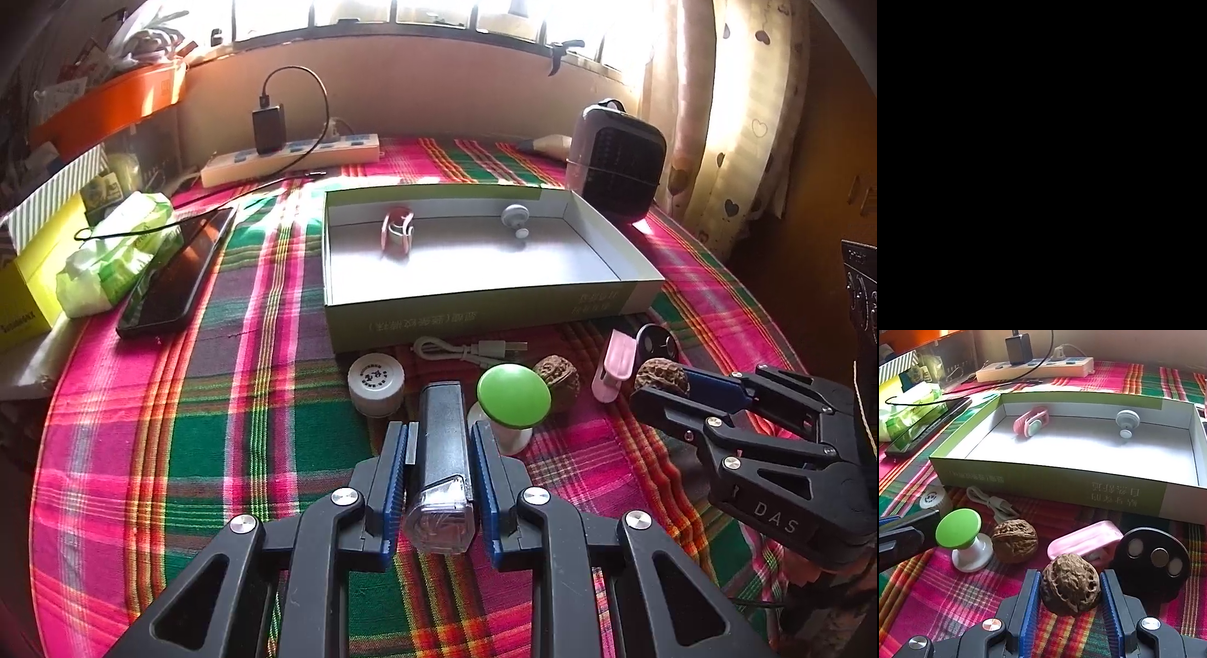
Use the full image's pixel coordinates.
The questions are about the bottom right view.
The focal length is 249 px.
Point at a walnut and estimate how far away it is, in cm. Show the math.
Location: (1070, 585)
Endpoints: (1039, 585), (1100, 585)
Apparent span = 1100 - 1039 = 61 px
True span ≈ 2.8 cm
Distance from the camera = focal length × true span / apparent span = 249 × 2.8 / 61 = 11.4 cm
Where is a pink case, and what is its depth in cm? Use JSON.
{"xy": [1086, 540], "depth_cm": 14.4}
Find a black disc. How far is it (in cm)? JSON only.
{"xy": [1153, 561], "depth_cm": 13.3}
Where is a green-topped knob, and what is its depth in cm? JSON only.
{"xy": [959, 528], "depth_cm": 15.0}
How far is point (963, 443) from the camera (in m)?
0.248
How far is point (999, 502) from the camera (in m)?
0.180
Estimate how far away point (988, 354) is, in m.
0.593
